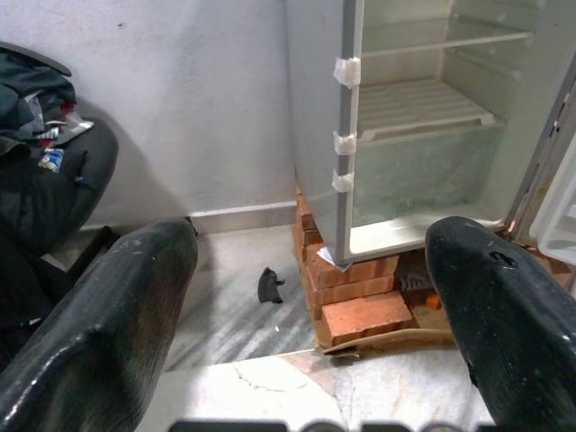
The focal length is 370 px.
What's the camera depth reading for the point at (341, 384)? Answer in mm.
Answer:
Around 813 millimetres.
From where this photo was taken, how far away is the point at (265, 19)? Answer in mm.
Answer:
I'd say 888 millimetres.
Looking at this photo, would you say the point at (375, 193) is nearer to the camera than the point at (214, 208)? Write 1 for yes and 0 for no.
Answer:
1
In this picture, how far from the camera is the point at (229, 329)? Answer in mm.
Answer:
Somewhere near 940 millimetres.
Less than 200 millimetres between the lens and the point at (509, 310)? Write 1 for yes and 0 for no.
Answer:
1
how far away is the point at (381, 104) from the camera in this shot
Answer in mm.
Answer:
Depth: 824 millimetres.
